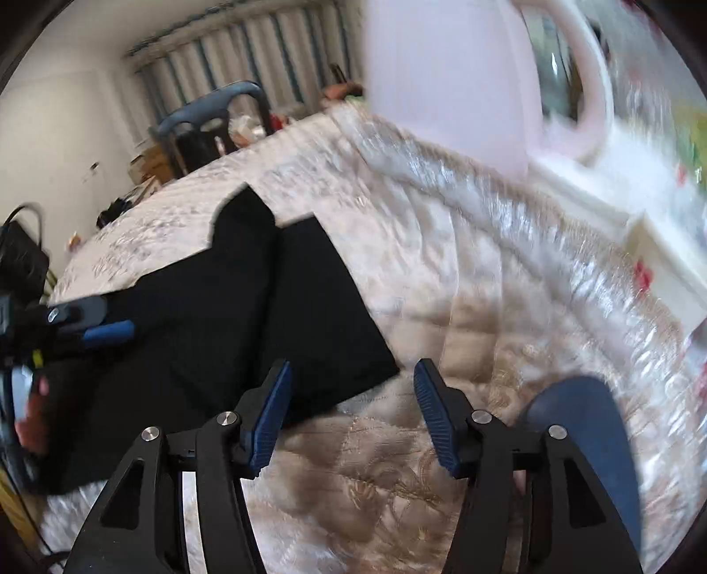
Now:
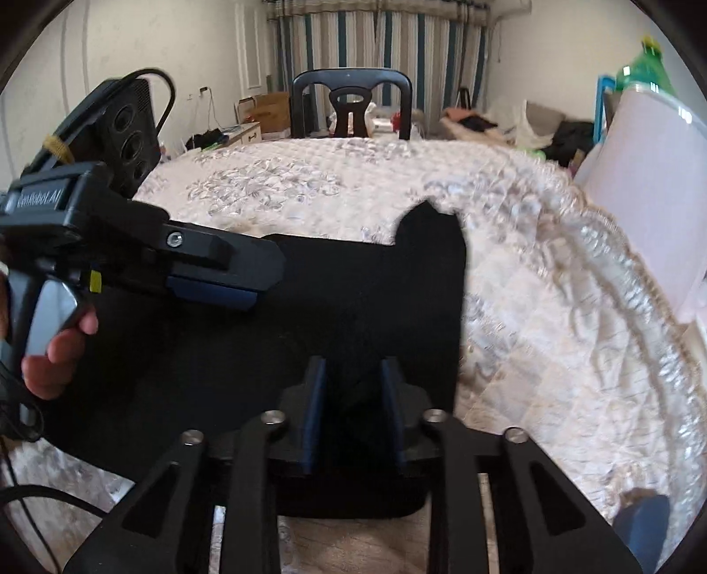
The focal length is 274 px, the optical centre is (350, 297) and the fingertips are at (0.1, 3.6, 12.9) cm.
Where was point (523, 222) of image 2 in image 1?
[343, 165]
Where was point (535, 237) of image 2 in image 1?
[354, 173]
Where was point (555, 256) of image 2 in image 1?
[364, 180]
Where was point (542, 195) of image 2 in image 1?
[347, 133]
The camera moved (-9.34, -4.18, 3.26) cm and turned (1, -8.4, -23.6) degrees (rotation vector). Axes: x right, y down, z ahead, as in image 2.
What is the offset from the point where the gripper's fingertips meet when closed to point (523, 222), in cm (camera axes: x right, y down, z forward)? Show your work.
Match in image 1: (343, 165)
Lens distortion: too large to triangulate
Depth ≈ 23.6 cm
Right of the camera ≈ 18.0 cm
Down from the camera ≈ -7.9 cm
Offset = (right, down, depth) - fingertips = (18.0, -7.9, 23.6) - (0.1, 3.6, 12.9) = (17.9, -11.5, 10.7) cm
Between the fingers? no
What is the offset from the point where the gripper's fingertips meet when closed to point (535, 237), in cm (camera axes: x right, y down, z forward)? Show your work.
Match in image 1: (354, 173)
Lens distortion: too large to triangulate
Depth ≈ 21.8 cm
Right of the camera ≈ 18.1 cm
Down from the camera ≈ -5.9 cm
Offset = (right, down, depth) - fingertips = (18.1, -5.9, 21.8) - (0.1, 3.6, 12.9) = (18.0, -9.5, 8.9) cm
Between the fingers? no
